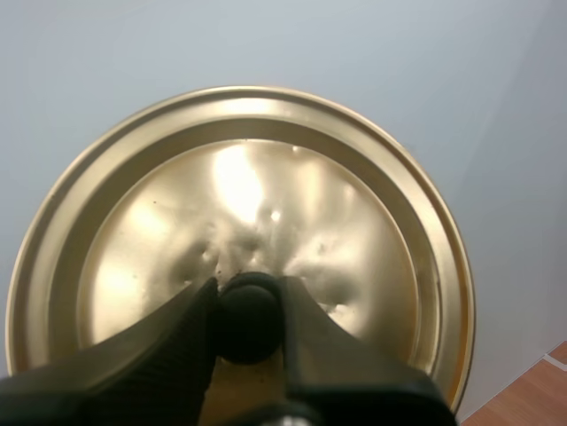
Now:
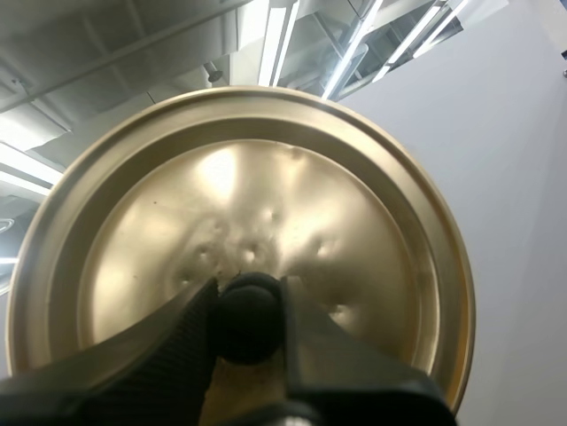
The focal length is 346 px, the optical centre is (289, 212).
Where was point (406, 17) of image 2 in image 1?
out of view
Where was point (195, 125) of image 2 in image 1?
moved
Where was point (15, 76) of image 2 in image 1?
out of view
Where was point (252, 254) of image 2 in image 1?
moved
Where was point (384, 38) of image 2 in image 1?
out of view
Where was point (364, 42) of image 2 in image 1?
out of view
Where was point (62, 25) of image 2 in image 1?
out of view
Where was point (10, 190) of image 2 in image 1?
out of view
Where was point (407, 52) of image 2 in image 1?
out of view
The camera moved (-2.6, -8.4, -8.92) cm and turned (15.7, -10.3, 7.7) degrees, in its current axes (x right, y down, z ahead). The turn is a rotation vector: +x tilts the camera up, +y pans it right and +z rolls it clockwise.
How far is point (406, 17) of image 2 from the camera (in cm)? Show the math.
Match in image 1: out of view, so can't triangulate
Depth by eye ~ 362.6 cm
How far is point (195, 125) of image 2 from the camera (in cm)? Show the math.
Match in image 1: it moved, so can't triangulate
Depth by eye ~ 14.9 cm
